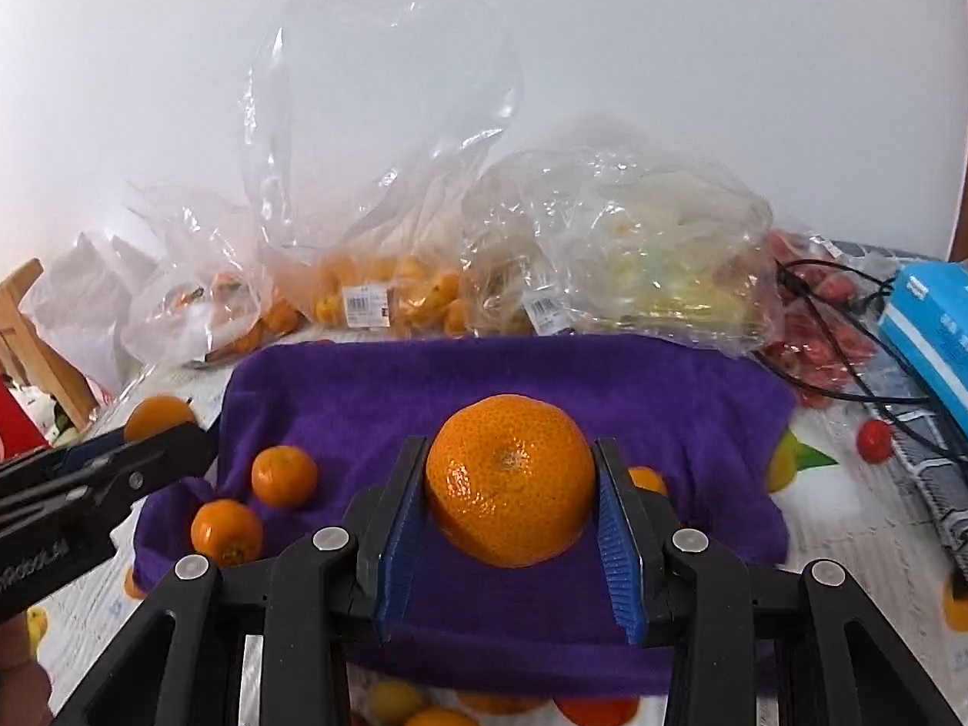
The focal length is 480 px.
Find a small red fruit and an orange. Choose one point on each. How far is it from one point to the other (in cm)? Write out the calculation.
Small red fruit: pixel (876, 443), depth: about 21.4 cm
Orange: pixel (508, 466), depth: about 9.9 cm
Offset across the image: about 22.0 cm
Depth offset = 21.4 - 9.9 = 11.5 cm
Straight-line distance = sqrt(offset across the image^2 + depth offset^2) = sqrt(22.0^2 + 11.5^2) = 24.8 cm
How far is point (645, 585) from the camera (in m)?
0.069
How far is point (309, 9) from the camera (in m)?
0.235
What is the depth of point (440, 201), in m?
0.322
